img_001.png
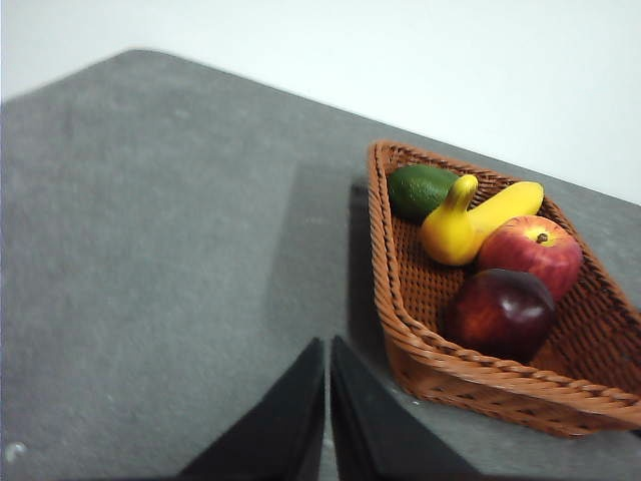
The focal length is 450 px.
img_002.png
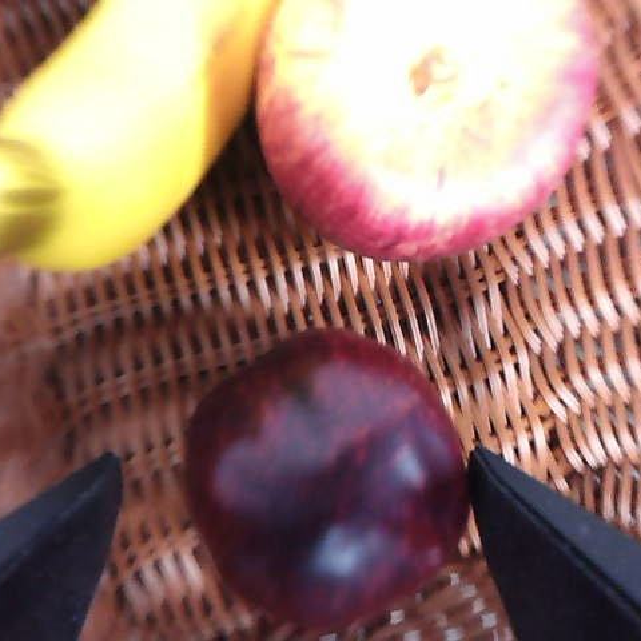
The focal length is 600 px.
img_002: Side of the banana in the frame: left.
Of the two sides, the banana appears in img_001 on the right.
